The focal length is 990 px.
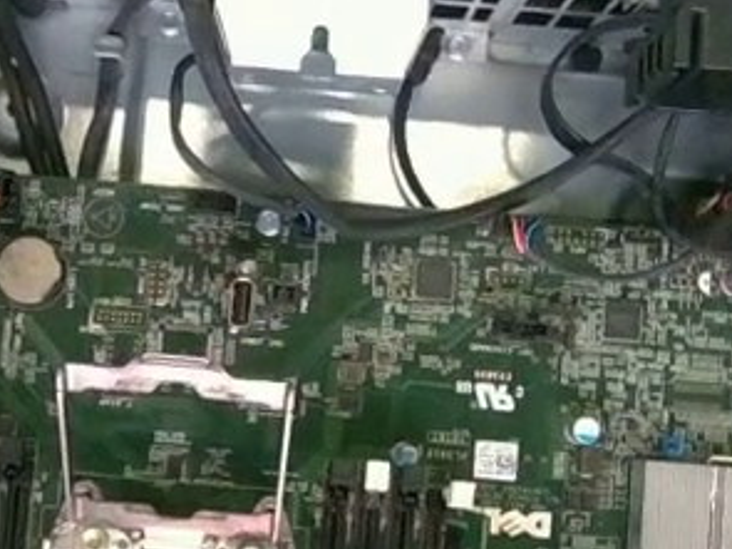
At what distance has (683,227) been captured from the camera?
0.31m

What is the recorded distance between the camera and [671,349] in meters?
0.31

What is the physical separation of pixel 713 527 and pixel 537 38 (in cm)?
16.1

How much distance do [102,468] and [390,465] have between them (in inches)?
3.37

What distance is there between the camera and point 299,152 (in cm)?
32.1

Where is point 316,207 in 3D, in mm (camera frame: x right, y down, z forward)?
(-14, -18, 275)

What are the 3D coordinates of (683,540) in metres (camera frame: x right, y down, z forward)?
(0.092, 0.077, 0.292)

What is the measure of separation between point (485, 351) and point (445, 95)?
3.34 inches

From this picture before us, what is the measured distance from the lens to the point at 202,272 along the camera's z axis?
298 mm

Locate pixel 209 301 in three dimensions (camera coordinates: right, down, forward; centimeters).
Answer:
(-4.8, 0.8, 29.7)

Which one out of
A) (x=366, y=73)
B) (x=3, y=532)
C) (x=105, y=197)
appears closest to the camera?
(x=366, y=73)

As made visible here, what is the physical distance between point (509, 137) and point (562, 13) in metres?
0.04

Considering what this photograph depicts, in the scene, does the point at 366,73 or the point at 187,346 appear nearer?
the point at 366,73

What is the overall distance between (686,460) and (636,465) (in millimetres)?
16

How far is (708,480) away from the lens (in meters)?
0.30

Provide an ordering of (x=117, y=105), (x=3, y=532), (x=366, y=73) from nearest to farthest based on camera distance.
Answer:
(x=366, y=73)
(x=3, y=532)
(x=117, y=105)

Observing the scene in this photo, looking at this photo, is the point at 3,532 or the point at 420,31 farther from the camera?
the point at 3,532

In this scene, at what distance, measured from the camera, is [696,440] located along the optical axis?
0.31 m

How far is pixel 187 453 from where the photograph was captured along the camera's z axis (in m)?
0.29

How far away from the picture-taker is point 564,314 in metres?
0.31

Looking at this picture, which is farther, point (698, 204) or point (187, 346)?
point (698, 204)

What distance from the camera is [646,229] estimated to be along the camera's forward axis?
315 mm
